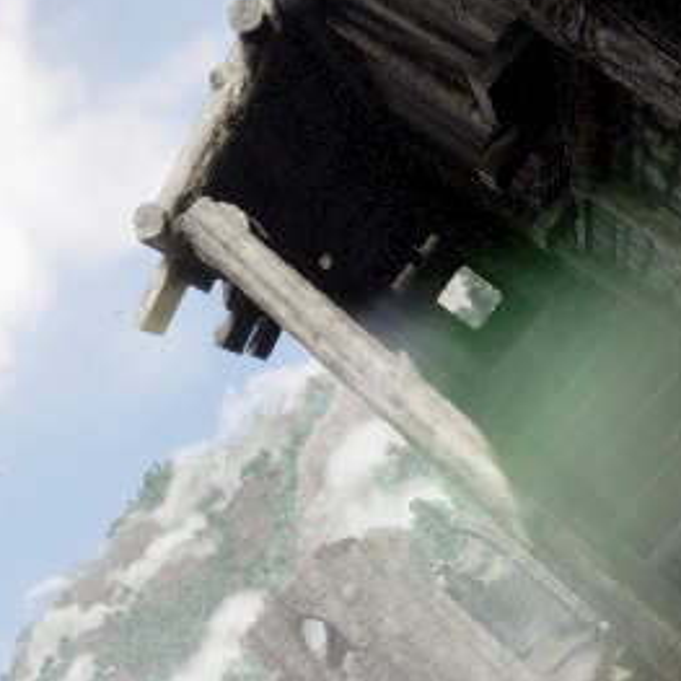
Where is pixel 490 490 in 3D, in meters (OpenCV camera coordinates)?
(1.01, 1.06, 5.91)

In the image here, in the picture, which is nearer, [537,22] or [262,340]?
[537,22]

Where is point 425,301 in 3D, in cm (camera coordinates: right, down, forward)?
(125, -58, 1317)

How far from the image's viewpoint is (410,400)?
244 inches

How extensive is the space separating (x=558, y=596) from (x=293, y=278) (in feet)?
103

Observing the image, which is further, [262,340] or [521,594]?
[521,594]

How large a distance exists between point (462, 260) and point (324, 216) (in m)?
3.89

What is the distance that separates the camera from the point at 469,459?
5.99 meters

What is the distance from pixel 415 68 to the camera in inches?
251

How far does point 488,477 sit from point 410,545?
31.6 meters

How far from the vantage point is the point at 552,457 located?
10.3m

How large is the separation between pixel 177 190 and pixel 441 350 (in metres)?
4.83

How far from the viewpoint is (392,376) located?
20.6 feet

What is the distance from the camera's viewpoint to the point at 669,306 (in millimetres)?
7930

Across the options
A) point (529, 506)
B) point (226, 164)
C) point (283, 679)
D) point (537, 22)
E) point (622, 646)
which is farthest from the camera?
point (283, 679)

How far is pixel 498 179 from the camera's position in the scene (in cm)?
476

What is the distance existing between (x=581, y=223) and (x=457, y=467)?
251 centimetres

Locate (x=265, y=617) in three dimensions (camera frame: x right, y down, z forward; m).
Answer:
(-3.60, 12.82, 37.61)

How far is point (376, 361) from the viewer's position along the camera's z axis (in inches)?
249

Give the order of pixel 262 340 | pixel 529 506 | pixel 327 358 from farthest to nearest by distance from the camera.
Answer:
pixel 262 340, pixel 327 358, pixel 529 506

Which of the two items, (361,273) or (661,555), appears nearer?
(661,555)

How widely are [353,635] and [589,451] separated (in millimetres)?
28759

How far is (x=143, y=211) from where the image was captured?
7.01 meters
